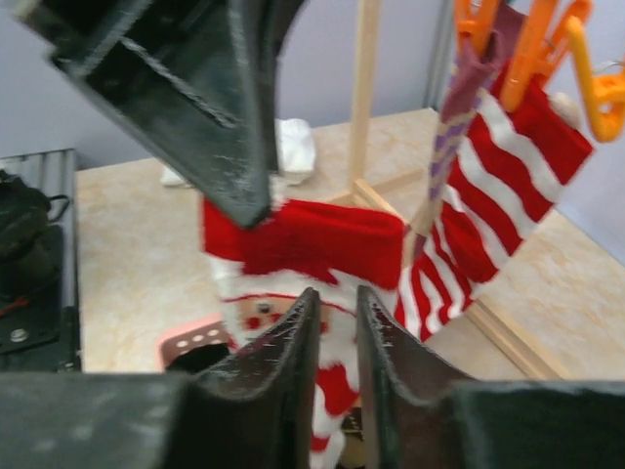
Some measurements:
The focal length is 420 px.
left or right the red-and-white striped sock near (523, 151): Right.
camera range to the red-and-white striped sock near (523, 151): 22.0 centimeters.
